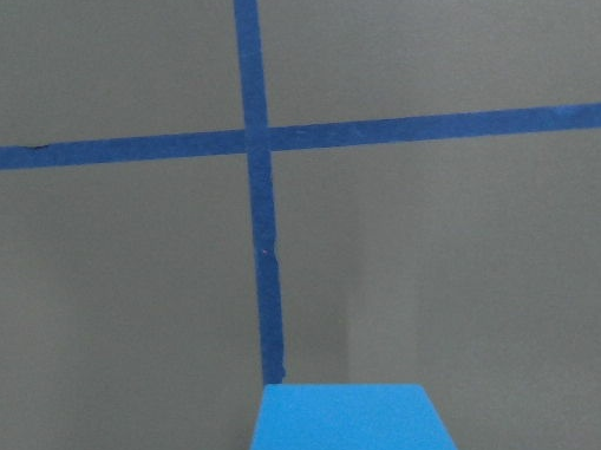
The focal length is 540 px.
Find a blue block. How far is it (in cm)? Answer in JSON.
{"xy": [320, 435], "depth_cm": 13.8}
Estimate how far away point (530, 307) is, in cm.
22.0
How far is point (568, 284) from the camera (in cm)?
22.0
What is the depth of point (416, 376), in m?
0.223
